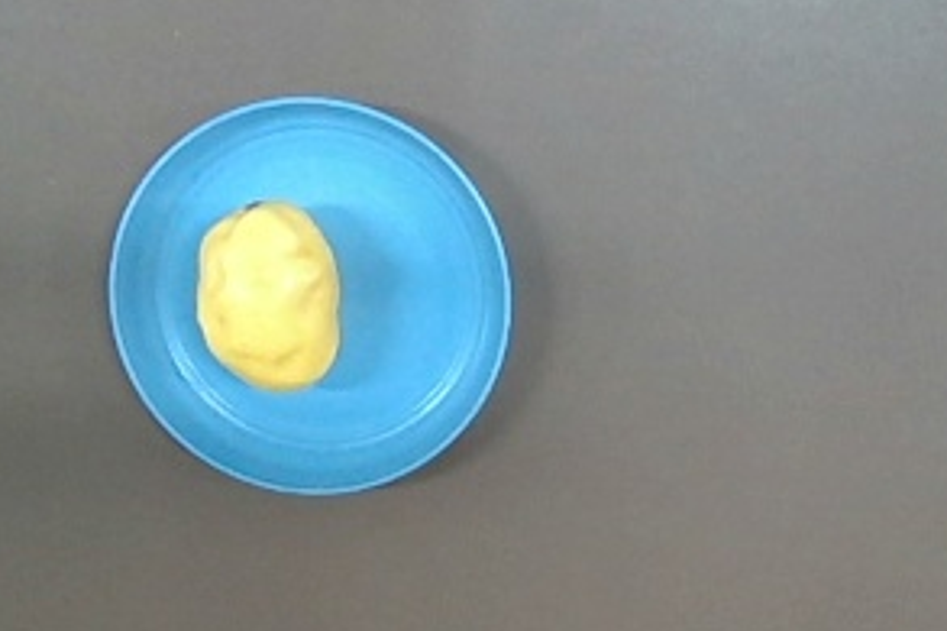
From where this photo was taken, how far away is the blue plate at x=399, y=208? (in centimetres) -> 62.1
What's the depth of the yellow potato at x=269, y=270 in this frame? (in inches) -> 22.7
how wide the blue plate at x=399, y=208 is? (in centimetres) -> 19.7
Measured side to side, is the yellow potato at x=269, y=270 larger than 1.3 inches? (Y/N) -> Y
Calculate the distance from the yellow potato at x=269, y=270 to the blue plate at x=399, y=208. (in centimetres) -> 7.5
